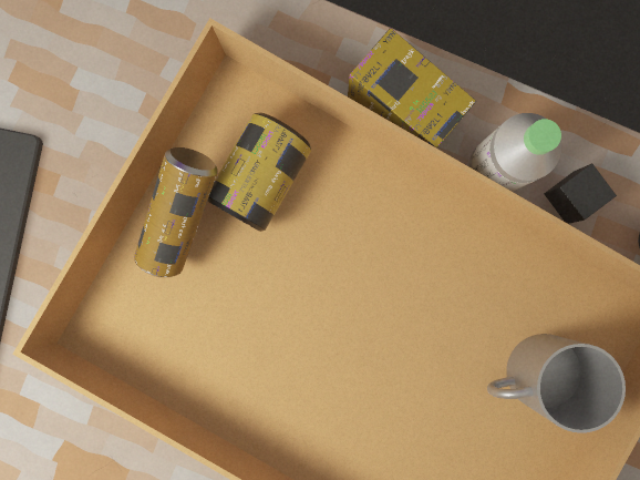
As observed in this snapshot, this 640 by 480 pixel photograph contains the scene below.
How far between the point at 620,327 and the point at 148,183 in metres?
0.575

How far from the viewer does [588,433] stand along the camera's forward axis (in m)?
0.593

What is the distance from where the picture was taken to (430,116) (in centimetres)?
55.4

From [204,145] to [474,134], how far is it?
1.043ft

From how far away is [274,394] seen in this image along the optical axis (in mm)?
603

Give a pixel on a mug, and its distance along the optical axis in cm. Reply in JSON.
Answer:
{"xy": [566, 381], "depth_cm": 59.3}

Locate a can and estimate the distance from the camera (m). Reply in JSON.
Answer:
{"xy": [175, 212], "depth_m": 0.530}

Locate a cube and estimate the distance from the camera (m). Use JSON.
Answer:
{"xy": [580, 194], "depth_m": 0.570}

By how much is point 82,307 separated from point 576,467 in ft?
1.960

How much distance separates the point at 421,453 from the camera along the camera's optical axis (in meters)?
0.595

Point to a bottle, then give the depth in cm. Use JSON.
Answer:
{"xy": [518, 151], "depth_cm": 50.4}

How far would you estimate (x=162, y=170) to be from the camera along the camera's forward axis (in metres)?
0.523

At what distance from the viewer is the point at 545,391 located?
23.35 inches

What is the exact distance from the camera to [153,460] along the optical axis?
1.980 ft

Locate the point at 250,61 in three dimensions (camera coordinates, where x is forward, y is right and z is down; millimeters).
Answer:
(602, -77, -199)

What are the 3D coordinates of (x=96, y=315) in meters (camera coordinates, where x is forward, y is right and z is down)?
(0.613, -0.258, 0.087)

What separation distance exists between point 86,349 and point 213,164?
0.269 meters

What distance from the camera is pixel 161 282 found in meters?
0.615
